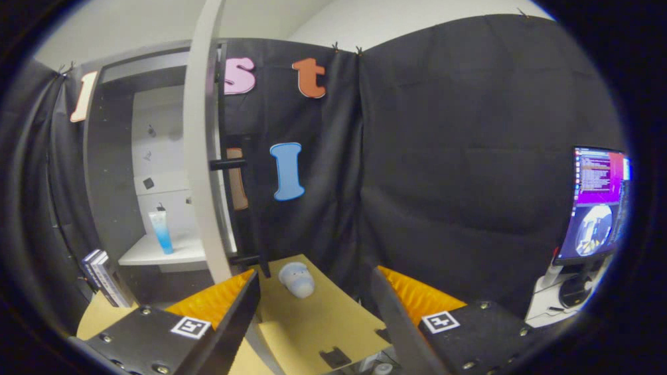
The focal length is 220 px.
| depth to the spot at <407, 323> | 79 mm |
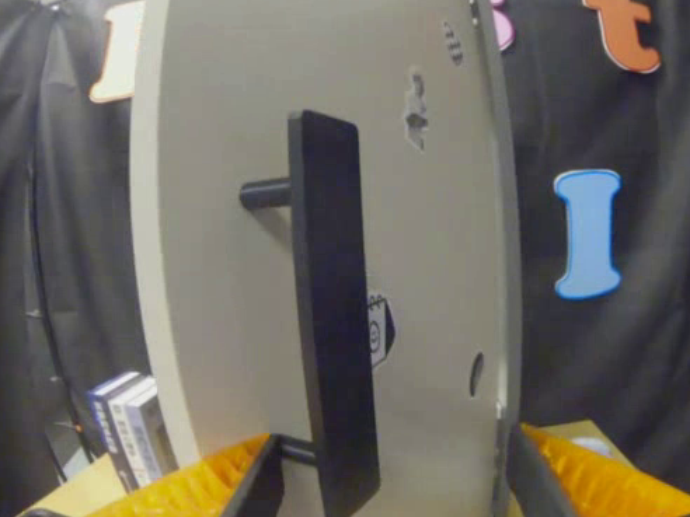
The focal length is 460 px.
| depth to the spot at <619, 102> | 862 mm |
